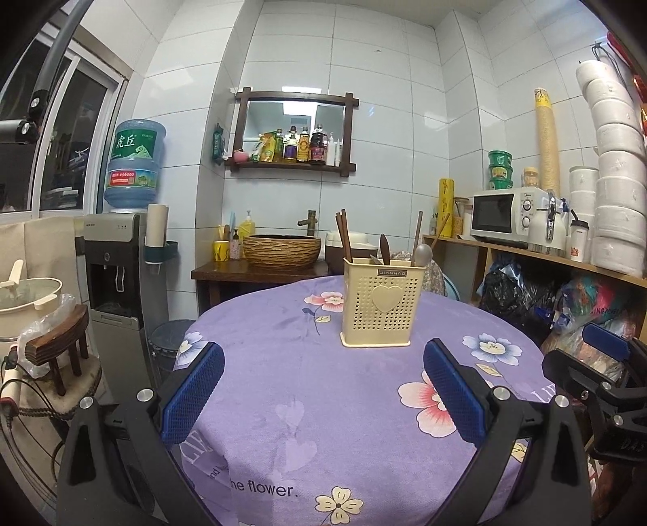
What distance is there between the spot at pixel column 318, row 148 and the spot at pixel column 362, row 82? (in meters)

Between the spot at pixel column 318, row 148 and the spot at pixel column 362, row 82, the distance is 0.661 meters.

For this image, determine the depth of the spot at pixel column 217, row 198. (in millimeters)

In this image, the depth of the spot at pixel column 217, row 198 is roughly 1270 millimeters.

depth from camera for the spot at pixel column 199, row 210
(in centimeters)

The camera is separated from the spot at pixel column 199, row 210 by 102.3 centimeters.

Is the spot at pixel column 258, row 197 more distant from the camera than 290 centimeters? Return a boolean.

false

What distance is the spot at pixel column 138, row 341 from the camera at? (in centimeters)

The spot at pixel column 138, row 341 has a depth from the camera of 77.5 centimeters.

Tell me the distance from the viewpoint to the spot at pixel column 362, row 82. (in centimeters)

The estimated depth of the spot at pixel column 362, row 82 from the camera is 130.8 centimeters.

